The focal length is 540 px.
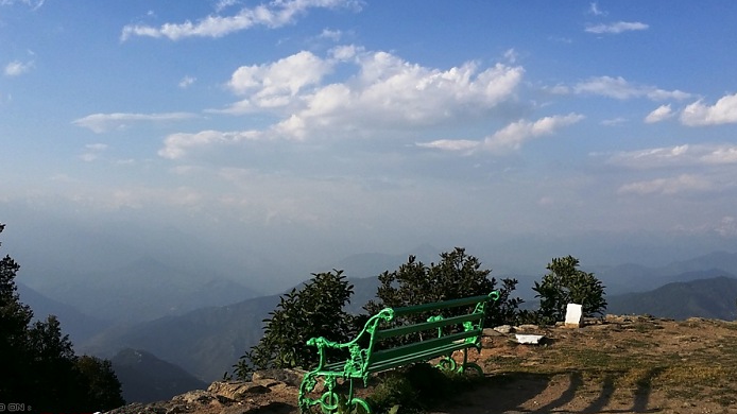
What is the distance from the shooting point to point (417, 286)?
20.6m

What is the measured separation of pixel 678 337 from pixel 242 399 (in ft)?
36.8

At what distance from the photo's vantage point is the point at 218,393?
8.32 metres

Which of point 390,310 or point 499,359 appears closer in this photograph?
point 390,310

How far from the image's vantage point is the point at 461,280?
67.3 ft

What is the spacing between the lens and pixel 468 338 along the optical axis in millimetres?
8721

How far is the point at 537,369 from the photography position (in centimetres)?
969

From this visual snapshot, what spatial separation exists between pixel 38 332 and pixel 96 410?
19.2 feet

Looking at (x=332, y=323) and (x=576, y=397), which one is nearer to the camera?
(x=576, y=397)

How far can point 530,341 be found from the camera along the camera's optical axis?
39.9ft

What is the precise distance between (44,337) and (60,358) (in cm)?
347

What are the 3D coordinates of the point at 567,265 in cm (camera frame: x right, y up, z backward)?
(780, -233, -2110)

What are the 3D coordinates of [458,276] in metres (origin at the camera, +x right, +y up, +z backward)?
(3.43, -2.67, -20.65)

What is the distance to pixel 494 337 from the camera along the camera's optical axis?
12740 mm

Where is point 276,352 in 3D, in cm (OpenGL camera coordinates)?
(-232, -371, -1386)

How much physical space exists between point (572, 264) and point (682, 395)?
14.0 meters

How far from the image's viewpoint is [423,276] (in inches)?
813

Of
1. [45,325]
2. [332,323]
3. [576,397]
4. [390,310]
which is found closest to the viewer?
[390,310]

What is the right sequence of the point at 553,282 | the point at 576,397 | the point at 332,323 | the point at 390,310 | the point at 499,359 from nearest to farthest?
the point at 390,310 < the point at 576,397 < the point at 499,359 < the point at 332,323 < the point at 553,282

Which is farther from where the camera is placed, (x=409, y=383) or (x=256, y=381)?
(x=256, y=381)

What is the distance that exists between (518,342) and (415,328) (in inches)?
227

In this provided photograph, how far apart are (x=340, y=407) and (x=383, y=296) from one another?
14275mm

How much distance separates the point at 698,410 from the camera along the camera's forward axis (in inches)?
277
